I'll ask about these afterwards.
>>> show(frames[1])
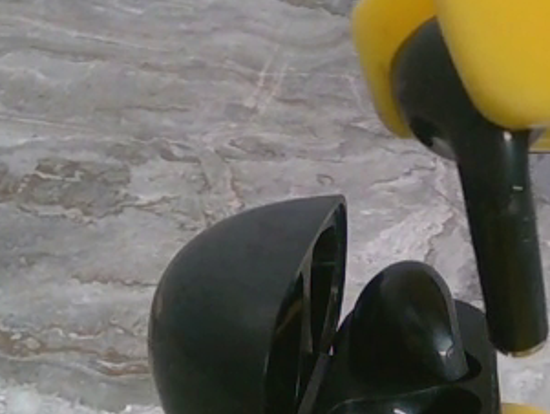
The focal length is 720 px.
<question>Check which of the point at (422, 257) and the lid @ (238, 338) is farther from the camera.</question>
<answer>point at (422, 257)</answer>
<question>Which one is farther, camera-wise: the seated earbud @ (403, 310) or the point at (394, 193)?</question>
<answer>point at (394, 193)</answer>
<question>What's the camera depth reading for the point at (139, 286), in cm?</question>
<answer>36.4</answer>
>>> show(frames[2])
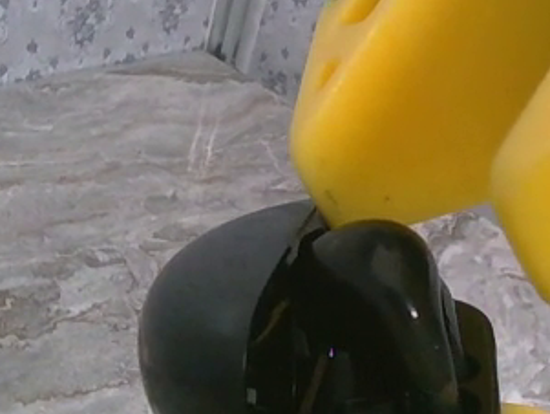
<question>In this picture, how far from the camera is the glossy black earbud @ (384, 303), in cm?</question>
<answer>7.1</answer>
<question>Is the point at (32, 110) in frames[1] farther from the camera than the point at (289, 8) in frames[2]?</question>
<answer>no</answer>
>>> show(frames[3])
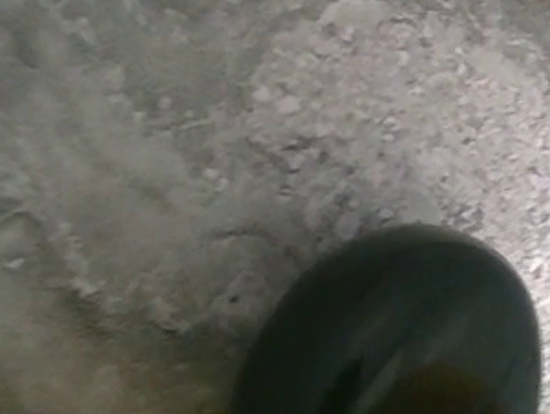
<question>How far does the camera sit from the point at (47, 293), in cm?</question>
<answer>8.3</answer>
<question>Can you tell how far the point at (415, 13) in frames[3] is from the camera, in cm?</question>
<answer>9.5</answer>
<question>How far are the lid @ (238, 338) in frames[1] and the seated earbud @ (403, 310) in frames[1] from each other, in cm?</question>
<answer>2.5</answer>
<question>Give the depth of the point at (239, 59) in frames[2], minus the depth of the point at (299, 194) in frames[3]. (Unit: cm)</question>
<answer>79.3</answer>
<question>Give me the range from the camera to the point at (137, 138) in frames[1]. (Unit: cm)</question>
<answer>44.9</answer>
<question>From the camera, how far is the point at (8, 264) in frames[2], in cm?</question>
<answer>46.8</answer>
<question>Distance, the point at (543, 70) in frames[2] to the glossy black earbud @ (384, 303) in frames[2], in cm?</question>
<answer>5.1</answer>
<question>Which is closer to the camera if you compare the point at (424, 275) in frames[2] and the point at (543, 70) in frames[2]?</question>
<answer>point at (424, 275) in frames[2]</answer>
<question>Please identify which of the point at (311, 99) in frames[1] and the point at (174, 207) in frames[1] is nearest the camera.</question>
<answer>point at (174, 207) in frames[1]</answer>
